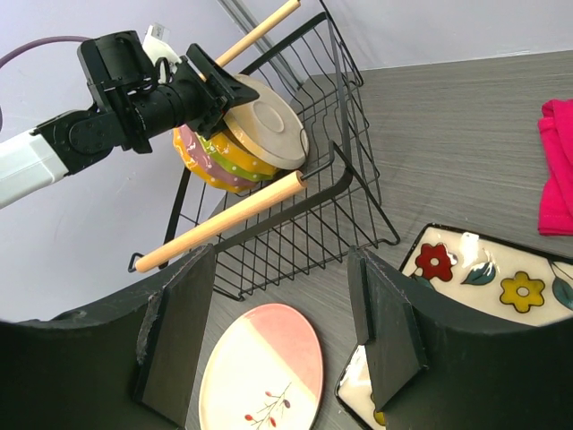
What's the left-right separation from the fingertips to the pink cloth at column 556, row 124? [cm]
Should be 29.2cm to the right.
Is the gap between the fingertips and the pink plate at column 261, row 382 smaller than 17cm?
No.
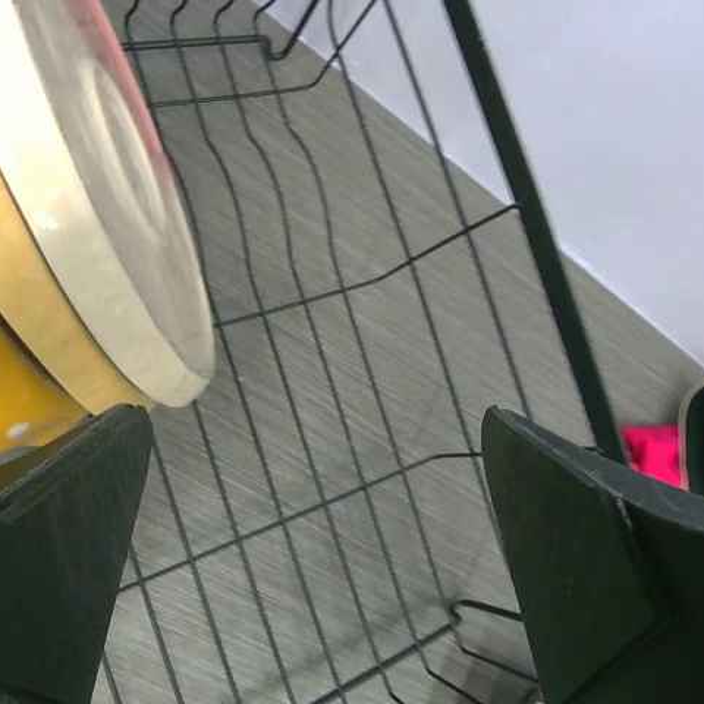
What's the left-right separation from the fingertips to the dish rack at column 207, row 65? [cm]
Should be 7.1cm to the left.
